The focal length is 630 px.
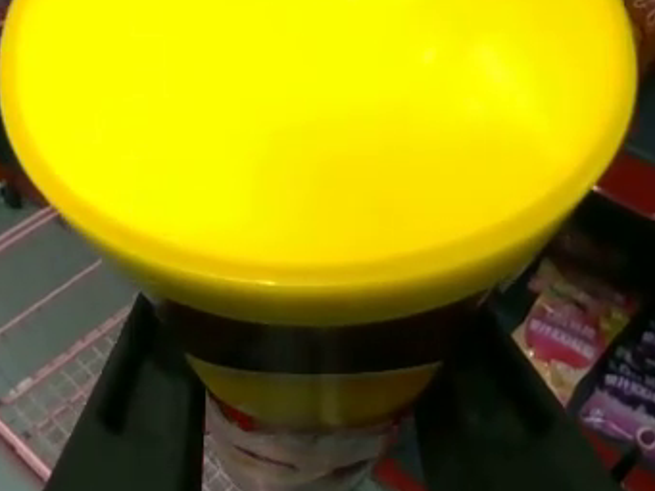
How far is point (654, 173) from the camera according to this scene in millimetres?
604

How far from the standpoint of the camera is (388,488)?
123.8cm

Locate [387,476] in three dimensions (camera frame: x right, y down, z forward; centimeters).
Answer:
(11.1, 44.5, 121.1)

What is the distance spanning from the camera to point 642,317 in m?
0.998

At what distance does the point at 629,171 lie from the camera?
613mm

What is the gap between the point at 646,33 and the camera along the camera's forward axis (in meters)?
0.627

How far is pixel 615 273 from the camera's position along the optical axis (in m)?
1.025

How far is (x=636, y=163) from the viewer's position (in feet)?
1.993

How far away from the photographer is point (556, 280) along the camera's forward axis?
101.5cm

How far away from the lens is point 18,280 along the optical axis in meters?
1.645
